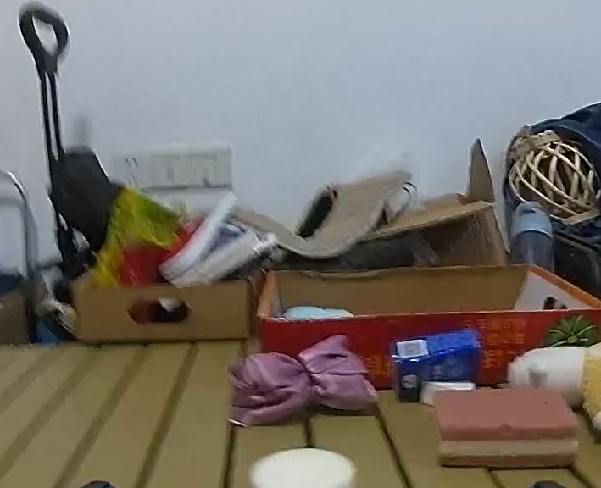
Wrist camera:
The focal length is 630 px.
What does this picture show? It shows a slatted tabletop with a few small items on it, including a purple fabric bow and a blue box, with cluttered cardboard boxes behind against a pale wall.
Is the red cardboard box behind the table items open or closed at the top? Open at the top
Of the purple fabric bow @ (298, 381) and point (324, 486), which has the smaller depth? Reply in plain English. It's point (324, 486).
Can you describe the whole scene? A tan slatted surface holds a purple bow, a small blue box, a pink and cream block, and a round white object near the front edge. Behind them are an open red box and a brown cardboard box with a hand hole, with assorted items piled in and around them. A pale wall with a white panel of sockets or switches is in the background, and a woven ball-like object is on the right.
